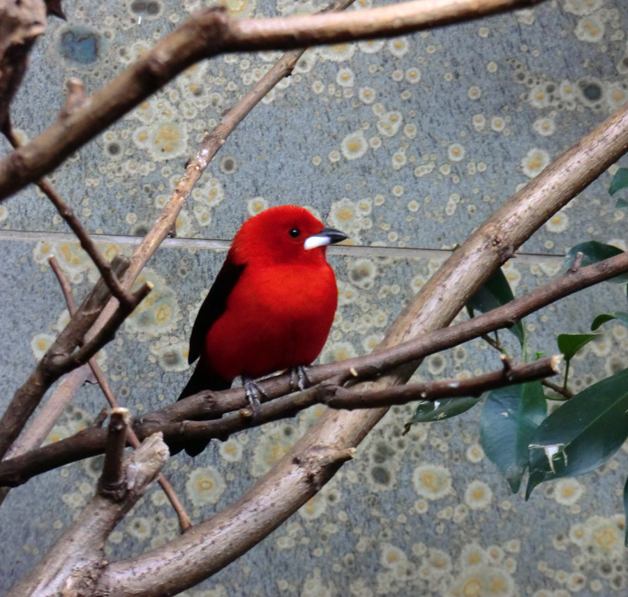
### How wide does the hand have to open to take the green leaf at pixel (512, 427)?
about 27 mm

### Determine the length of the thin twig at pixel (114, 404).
about 147 mm

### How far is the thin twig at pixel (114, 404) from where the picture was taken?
about 554 mm

